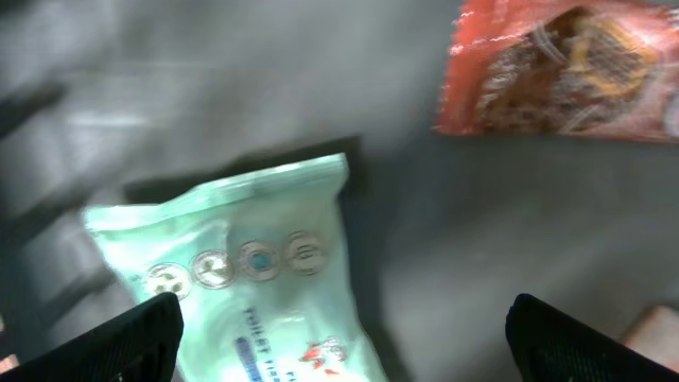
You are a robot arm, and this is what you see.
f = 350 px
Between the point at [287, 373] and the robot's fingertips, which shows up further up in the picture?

The robot's fingertips are further up in the picture.

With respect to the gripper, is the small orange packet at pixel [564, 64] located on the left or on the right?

To reach the small orange packet at pixel [564, 64], the hand has to go right.

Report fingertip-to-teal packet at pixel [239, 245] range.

From the end effector fingertips to the teal packet at pixel [239, 245] it is 3.8 centimeters.

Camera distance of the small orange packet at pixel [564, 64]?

The photo places the small orange packet at pixel [564, 64] at a depth of 10.6 centimeters.

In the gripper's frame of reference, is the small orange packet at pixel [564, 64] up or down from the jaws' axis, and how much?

The up/down move of the end effector in its own frame that lines it up with the small orange packet at pixel [564, 64] is 6.1 centimeters up.

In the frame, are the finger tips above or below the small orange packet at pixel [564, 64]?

The finger tips appear below the small orange packet at pixel [564, 64] in the frame.

